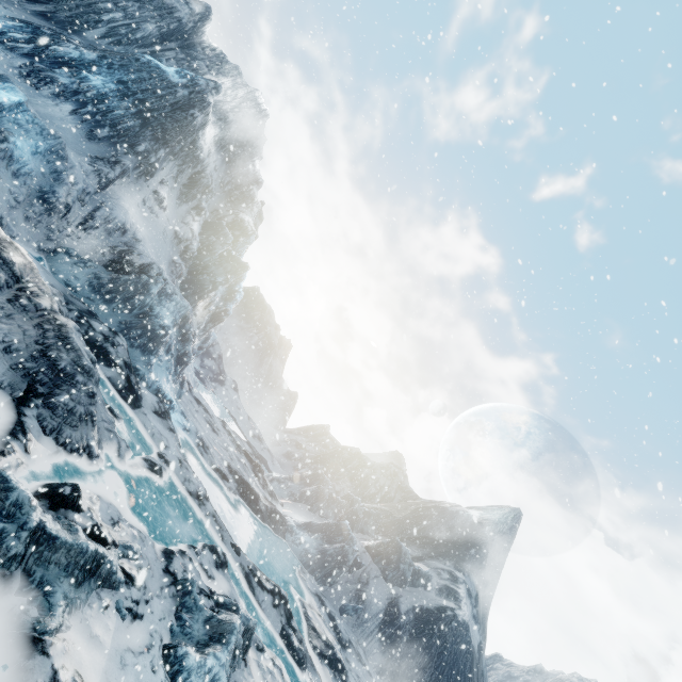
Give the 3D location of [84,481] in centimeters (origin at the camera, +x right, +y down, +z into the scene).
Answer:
(-778, 425, 1035)

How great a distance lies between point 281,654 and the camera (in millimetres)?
15859

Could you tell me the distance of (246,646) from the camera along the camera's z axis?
1149cm

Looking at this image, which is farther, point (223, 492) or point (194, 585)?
point (223, 492)

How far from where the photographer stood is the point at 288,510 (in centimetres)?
4481

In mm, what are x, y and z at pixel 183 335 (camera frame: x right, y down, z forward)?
(-13137, -490, 28500)

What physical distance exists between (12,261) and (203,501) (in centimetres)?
1352

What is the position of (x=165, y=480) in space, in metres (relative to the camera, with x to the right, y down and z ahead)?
(-8.27, 6.56, 16.08)

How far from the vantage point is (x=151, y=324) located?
78.2 feet

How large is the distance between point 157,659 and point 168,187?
122 feet

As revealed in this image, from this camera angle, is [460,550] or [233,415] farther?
[233,415]

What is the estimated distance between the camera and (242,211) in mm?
48969

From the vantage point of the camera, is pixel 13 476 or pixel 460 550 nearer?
pixel 13 476

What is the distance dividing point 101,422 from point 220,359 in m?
66.8

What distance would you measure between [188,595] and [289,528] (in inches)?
1105

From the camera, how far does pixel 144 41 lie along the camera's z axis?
35.1 metres

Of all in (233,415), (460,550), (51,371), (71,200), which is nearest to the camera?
(51,371)

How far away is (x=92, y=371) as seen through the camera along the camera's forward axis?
1187 centimetres

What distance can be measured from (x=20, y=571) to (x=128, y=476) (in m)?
7.13

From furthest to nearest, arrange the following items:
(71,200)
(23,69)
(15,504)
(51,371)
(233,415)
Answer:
(233,415) > (23,69) > (71,200) > (51,371) > (15,504)

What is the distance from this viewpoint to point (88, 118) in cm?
2628

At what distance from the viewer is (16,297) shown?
36.8 feet

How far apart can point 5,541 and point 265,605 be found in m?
14.3
